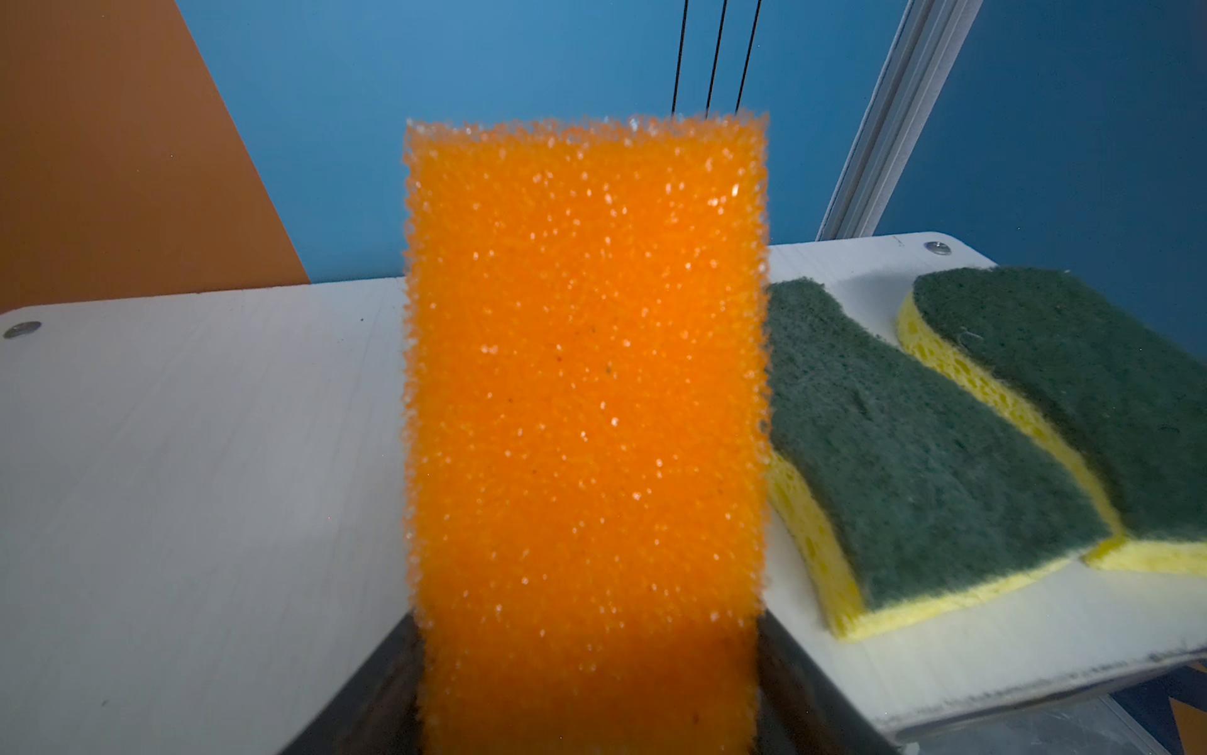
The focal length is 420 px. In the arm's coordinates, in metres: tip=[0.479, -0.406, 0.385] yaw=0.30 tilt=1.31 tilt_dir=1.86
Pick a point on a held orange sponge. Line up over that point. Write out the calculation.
Held orange sponge: pixel (588, 392)
Where the gripper would land: (584, 615)
Gap right in the picture: about -0.001 m
Gap up in the picture: about 0.013 m
Picture right, in the arm's axes = (cos(yaw), sin(yaw)) = (cos(0.30), sin(0.30)) = (0.955, 0.296)
Picture up, in the arm's axes = (-sin(yaw), cos(yaw)) = (-0.296, 0.955)
Move = gap right * picture right + gap up * picture up = -0.001 * (0.955, 0.296) + 0.013 * (-0.296, 0.955) = (-0.005, 0.012) m
Goal = tip + move = (0.479, -0.406) + (-0.005, 0.012) = (0.474, -0.394) m
Length of the move = sqrt((-0.005)^2 + 0.012^2) = 0.013 m
Already lined up (within 0.02 m)? 0.013 < 0.02, so yes
